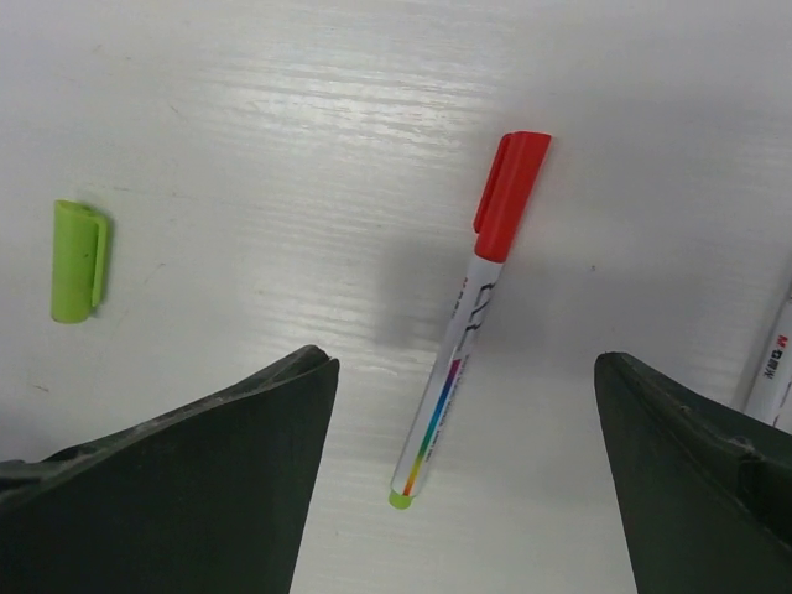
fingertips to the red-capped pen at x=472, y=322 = 3 centimetres
